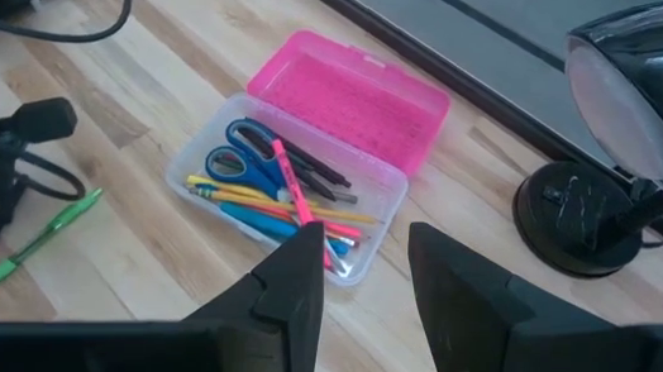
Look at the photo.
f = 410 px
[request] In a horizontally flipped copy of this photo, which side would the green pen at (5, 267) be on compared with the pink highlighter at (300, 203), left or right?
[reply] right
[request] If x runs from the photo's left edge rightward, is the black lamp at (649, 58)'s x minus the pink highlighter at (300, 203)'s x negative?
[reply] no
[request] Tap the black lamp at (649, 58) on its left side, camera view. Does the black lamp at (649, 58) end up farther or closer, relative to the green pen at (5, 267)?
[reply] farther
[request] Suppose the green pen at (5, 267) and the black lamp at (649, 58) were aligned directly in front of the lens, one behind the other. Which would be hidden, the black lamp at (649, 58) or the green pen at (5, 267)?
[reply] the green pen
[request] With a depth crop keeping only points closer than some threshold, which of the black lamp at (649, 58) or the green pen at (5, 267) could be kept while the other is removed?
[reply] the black lamp
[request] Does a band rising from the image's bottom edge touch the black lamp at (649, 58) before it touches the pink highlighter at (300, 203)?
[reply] no
